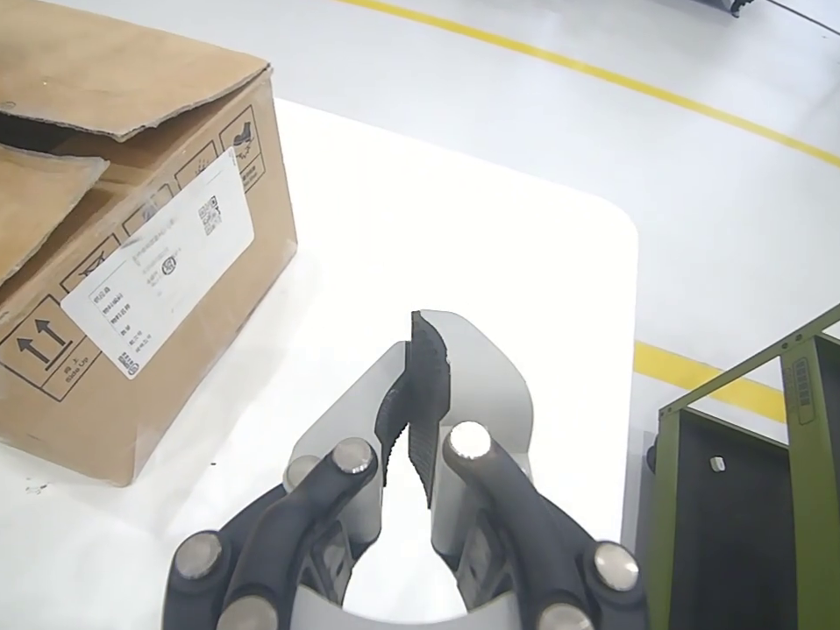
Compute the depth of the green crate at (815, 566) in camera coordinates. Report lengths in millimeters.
approximately 465 mm
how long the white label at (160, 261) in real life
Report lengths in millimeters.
approximately 126 mm
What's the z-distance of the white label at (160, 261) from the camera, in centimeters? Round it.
approximately 23 cm
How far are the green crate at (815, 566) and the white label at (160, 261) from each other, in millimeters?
approximately 733 mm
